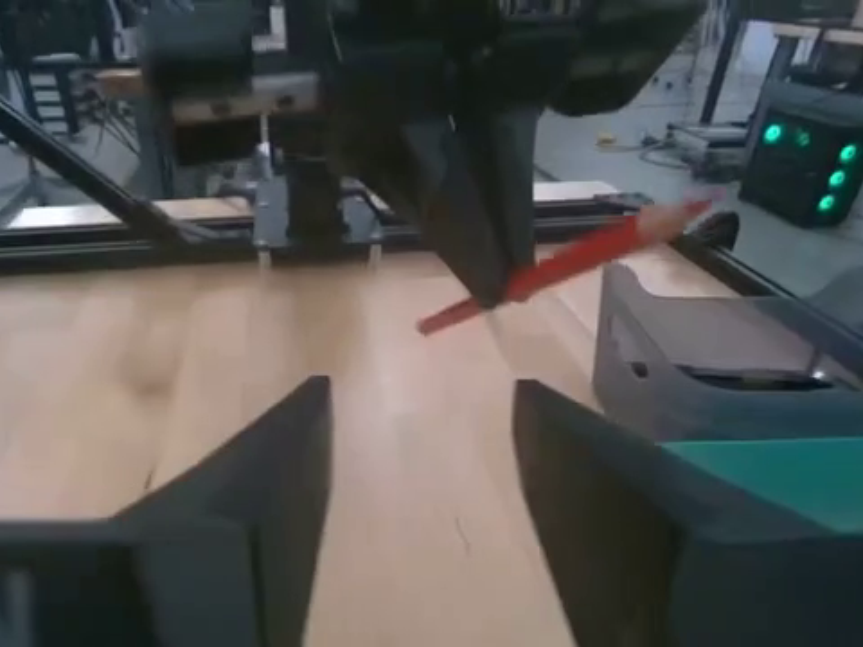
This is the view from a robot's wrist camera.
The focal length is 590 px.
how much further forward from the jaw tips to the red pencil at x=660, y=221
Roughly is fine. The red pencil at x=660, y=221: 3 centimetres.
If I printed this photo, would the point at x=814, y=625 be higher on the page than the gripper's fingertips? No.
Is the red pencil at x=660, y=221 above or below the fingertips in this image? In the image, the red pencil at x=660, y=221 is above the fingertips.
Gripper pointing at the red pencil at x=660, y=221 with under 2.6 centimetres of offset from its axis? no
